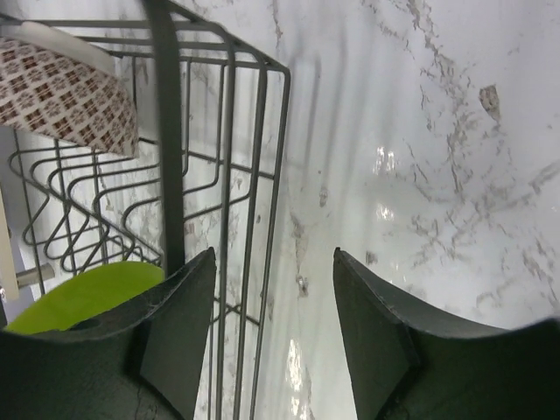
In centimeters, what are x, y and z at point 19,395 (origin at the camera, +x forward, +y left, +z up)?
(4.2, 3.2, -2.3)

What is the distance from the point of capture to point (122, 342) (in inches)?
2.41

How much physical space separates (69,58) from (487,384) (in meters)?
0.246

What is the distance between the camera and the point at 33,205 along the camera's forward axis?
50.2 centimetres

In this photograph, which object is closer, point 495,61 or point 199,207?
point 495,61

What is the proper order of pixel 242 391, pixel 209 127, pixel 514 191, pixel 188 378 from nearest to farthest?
1. pixel 188 378
2. pixel 514 191
3. pixel 209 127
4. pixel 242 391

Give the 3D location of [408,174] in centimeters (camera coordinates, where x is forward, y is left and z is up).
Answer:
(17.8, -6.8, 1.9)

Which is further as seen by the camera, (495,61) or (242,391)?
(242,391)

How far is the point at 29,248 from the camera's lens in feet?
1.747

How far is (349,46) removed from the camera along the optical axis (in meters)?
0.179

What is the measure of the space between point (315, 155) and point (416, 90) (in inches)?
2.59

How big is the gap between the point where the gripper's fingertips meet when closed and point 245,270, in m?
0.111

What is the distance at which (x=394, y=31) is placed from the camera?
16.5 centimetres

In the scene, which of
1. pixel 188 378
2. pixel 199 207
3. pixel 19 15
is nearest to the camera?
pixel 188 378

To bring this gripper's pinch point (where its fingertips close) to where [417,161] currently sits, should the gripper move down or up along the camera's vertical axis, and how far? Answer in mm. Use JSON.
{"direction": "up", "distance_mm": 46}

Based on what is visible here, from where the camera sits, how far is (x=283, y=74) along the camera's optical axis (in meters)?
0.207

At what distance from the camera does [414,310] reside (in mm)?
82

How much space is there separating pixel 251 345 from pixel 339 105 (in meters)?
0.205

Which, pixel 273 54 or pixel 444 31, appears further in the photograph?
pixel 273 54

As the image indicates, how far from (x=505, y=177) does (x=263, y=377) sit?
0.774 ft

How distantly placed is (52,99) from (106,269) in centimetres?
10.6

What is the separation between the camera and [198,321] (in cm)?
11.5

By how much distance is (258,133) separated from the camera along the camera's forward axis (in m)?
0.226

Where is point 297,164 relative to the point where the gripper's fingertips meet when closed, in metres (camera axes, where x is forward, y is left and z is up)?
(0.067, -0.014, 0.050)

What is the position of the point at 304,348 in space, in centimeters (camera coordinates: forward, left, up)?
(25.2, -1.9, -10.2)

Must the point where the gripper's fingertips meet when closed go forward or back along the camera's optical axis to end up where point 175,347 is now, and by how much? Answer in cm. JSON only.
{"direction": "back", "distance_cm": 5.8}

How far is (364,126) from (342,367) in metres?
0.161
